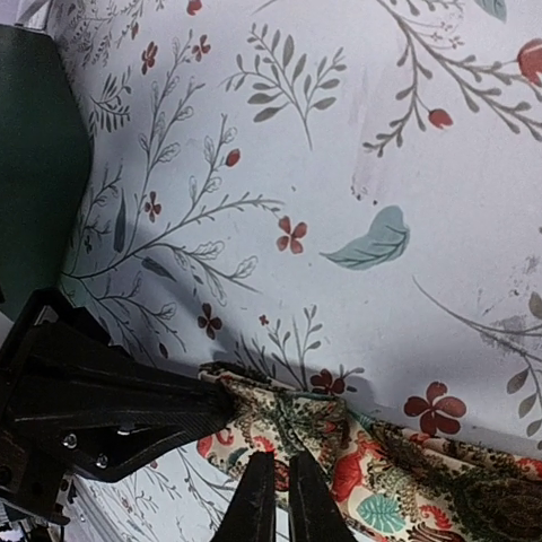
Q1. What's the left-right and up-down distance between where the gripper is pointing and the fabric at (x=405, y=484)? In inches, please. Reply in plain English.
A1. Shift 1.3 in right and 0.2 in down.

